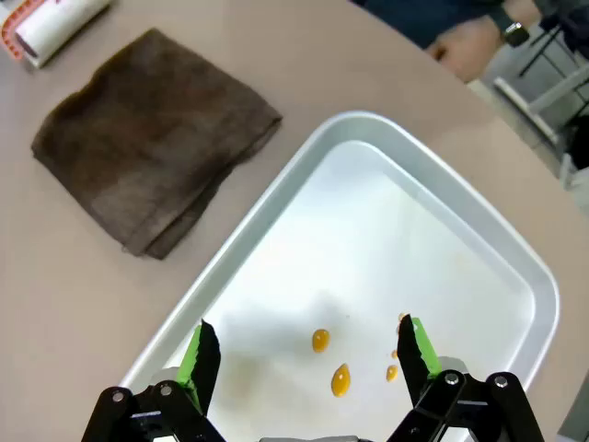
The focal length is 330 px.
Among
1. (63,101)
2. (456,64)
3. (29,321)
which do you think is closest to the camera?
(29,321)

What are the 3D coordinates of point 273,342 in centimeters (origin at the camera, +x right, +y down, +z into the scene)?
(-1.6, 8.4, 23.9)

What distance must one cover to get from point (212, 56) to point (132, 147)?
11.3 centimetres

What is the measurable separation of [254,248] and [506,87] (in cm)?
163.8

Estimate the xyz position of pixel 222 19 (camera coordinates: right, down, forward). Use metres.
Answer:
(-0.072, -0.205, 0.282)

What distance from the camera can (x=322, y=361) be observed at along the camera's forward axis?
0.792 ft

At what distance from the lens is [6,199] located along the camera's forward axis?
226 mm

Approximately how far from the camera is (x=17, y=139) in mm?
236

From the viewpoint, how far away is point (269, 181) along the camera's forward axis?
0.855 ft

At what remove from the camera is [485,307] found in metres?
0.267

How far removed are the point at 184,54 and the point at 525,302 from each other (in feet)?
1.309

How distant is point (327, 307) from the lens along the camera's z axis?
0.817 feet

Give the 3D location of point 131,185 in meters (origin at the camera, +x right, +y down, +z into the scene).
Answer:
(-0.123, -0.032, 0.232)

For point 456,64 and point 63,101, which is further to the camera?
point 456,64

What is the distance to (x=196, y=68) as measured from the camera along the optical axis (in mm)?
259

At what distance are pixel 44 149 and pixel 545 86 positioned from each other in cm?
233.4

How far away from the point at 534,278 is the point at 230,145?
1.012 ft

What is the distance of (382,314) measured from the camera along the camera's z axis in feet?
0.833

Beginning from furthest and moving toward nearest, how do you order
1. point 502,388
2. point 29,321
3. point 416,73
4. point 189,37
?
point 416,73 → point 189,37 → point 29,321 → point 502,388

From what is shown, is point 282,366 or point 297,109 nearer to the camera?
point 282,366

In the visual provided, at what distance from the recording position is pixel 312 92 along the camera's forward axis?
28.0 cm

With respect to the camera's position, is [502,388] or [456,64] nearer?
[502,388]

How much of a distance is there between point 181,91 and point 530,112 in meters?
1.677
